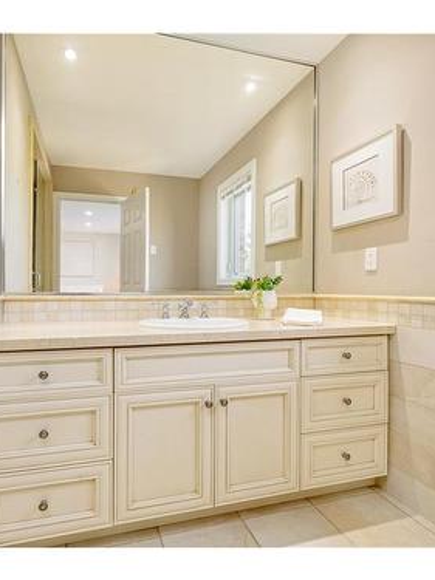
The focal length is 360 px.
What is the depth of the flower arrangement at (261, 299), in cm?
189.7
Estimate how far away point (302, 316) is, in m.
1.617
